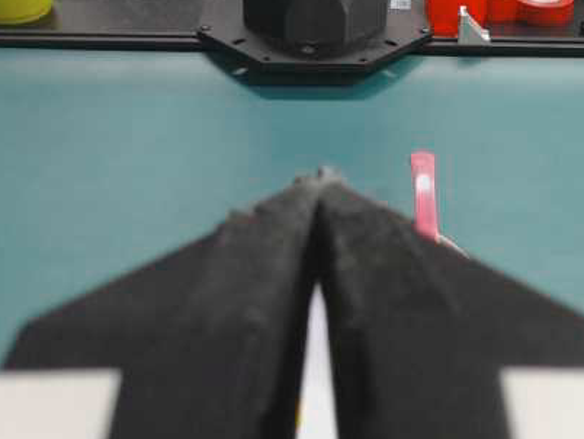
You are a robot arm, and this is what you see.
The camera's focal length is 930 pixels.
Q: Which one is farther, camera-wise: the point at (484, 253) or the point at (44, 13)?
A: point at (44, 13)
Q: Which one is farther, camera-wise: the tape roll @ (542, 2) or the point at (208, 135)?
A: tape roll @ (542, 2)
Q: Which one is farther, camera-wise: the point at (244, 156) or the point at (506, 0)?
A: point at (506, 0)
